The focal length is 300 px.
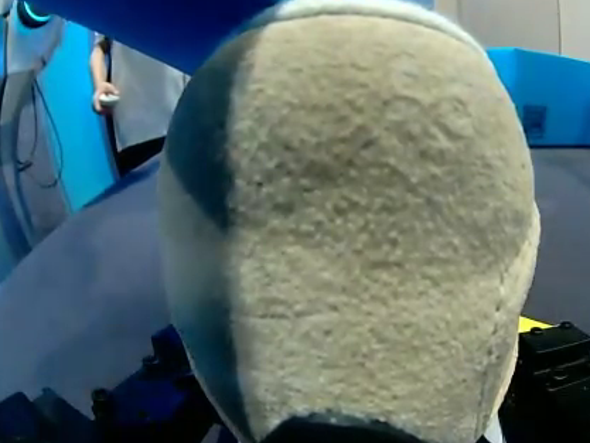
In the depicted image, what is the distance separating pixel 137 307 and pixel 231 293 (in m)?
0.16

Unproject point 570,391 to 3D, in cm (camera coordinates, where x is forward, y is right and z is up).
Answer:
(3.7, 5.8, -4.2)

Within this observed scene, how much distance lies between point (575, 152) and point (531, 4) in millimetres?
2078

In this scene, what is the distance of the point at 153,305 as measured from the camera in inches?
6.87

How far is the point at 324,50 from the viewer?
0.140ft

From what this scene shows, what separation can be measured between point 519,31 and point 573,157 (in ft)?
6.57

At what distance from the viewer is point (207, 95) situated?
51 millimetres

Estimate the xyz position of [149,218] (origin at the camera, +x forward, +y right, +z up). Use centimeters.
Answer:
(29.5, -15.9, 0.1)

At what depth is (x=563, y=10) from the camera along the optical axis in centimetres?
105.2

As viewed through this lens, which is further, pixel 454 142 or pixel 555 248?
pixel 555 248

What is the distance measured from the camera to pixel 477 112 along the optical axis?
41 mm

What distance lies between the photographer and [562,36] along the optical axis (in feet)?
3.84

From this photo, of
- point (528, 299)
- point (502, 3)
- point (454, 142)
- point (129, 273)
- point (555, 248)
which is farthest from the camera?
point (502, 3)

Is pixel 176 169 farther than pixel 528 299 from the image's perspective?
No

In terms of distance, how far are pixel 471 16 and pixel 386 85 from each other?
2266 millimetres

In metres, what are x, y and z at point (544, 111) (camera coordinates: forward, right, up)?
(0.281, 0.331, 0.153)

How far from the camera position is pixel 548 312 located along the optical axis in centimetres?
10.3

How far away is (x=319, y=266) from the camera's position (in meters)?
0.05

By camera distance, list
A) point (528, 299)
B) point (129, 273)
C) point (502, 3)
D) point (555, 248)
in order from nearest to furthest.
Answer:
point (528, 299) < point (555, 248) < point (129, 273) < point (502, 3)

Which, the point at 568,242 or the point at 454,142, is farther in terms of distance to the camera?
the point at 568,242

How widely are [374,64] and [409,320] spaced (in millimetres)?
42

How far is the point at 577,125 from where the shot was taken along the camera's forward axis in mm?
273
